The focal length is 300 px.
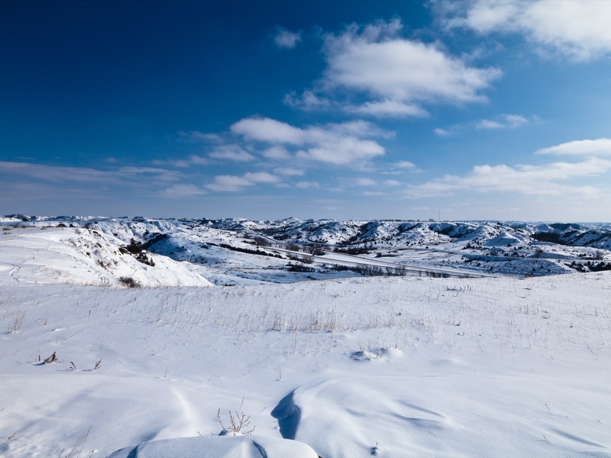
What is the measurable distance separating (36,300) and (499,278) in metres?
24.1

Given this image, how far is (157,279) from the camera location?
2424 centimetres

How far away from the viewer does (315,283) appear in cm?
1657

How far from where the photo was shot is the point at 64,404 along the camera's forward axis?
3.35 metres

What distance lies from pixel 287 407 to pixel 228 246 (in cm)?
6374

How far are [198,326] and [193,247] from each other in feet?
167

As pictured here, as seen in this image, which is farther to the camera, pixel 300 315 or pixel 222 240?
pixel 222 240

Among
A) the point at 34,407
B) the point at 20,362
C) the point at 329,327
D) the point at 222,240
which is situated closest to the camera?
the point at 34,407

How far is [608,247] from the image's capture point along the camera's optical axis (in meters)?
62.7

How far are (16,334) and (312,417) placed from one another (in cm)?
680

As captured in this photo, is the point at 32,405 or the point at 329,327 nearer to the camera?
the point at 32,405

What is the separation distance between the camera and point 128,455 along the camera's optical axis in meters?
2.42

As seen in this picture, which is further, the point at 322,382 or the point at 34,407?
the point at 322,382

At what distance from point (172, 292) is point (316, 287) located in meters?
6.65

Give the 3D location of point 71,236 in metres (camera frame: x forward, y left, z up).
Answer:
(22.90, 17.84, -0.59)

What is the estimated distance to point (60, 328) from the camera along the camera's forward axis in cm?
694

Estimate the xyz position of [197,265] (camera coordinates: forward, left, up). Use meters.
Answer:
(38.60, 13.92, -4.84)

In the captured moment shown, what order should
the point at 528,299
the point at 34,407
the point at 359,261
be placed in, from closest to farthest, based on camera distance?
1. the point at 34,407
2. the point at 528,299
3. the point at 359,261

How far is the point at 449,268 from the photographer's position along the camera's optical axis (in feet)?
149

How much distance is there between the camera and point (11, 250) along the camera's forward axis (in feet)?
54.6

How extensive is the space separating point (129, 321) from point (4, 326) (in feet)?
7.90

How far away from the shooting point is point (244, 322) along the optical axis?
28.4 ft

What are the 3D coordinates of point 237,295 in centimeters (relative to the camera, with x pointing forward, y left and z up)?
(1243, 282, -280)
